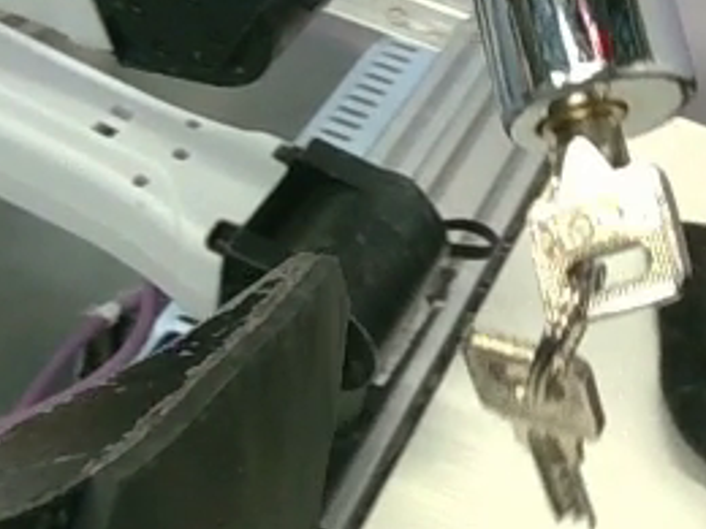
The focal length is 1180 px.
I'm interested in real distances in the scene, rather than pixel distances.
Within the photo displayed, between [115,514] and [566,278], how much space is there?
0.067 m

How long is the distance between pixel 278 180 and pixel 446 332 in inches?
6.55

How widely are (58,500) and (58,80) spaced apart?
0.416 meters

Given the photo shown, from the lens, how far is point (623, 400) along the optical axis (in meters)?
0.573

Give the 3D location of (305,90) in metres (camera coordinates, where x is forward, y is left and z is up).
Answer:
(0.699, 0.025, 0.102)

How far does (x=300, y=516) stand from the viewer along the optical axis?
131 millimetres

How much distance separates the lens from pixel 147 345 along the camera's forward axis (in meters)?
0.589

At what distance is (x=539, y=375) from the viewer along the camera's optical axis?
14.1 centimetres

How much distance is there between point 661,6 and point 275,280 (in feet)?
0.181

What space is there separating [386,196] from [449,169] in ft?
0.688

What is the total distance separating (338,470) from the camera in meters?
0.545

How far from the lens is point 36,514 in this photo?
0.076 metres

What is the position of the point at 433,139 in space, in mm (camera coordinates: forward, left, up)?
(674, -47, 72)

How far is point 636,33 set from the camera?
133 mm

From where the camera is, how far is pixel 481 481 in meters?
0.547

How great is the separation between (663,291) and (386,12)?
635 mm

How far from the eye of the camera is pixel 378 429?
561mm

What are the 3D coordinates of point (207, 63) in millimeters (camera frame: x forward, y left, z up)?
(363, 42, 61)
